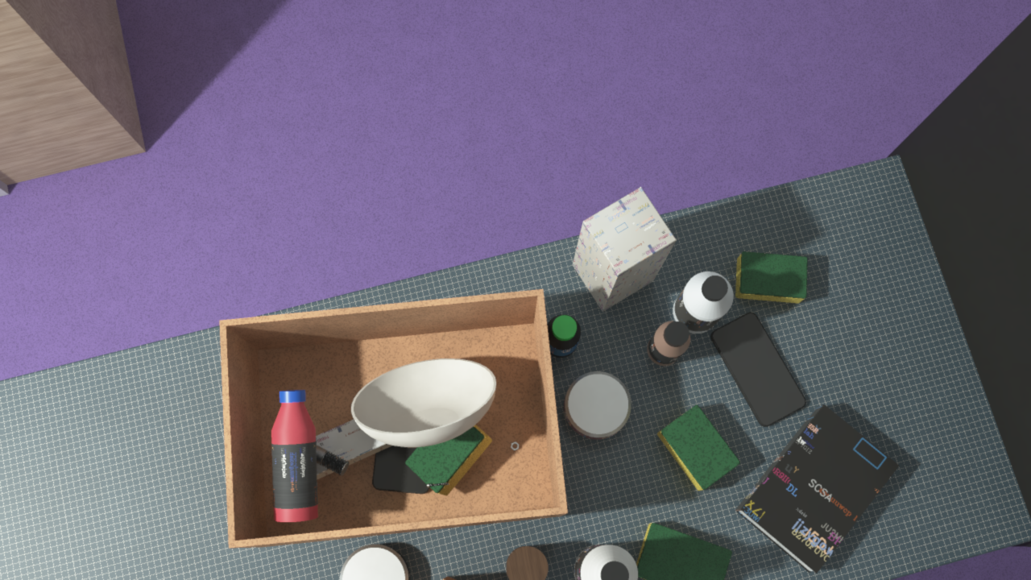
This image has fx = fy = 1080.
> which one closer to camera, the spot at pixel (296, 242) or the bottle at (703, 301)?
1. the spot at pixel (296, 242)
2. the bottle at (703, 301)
2. the bottle at (703, 301)
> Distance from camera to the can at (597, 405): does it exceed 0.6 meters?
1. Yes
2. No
1. Yes
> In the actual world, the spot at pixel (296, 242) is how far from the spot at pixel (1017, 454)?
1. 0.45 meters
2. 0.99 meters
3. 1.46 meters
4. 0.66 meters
3. 1.46 meters
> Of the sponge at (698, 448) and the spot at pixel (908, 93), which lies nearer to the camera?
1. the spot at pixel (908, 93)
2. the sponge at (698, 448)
2. the sponge at (698, 448)
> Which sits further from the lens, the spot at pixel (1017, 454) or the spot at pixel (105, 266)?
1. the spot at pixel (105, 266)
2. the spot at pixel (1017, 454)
1. the spot at pixel (105, 266)
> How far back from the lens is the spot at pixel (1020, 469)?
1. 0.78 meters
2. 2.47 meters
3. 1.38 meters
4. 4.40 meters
3. 1.38 meters
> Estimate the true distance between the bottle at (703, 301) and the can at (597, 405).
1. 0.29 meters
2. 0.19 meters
2. 0.19 meters
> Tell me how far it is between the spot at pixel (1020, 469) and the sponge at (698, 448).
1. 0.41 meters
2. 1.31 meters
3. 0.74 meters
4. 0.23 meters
1. 0.41 meters
